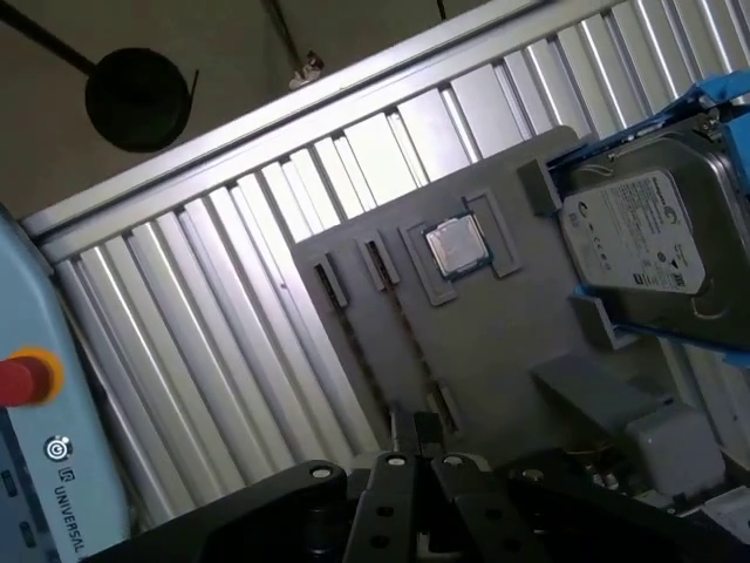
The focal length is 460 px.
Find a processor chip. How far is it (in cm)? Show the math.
Position in the image: (459, 249)
Endpoints: (447, 221), (469, 271)
Apparent size = √((469 - 447)² + (271 - 221)²) = 55 px
True size ≈ 3.6 cm
Depth = focal length · true size / apparent size = 460 · 3.6 / 55 = 30.1 cm
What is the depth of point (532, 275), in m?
0.312
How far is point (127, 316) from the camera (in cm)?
31.9
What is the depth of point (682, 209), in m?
0.190
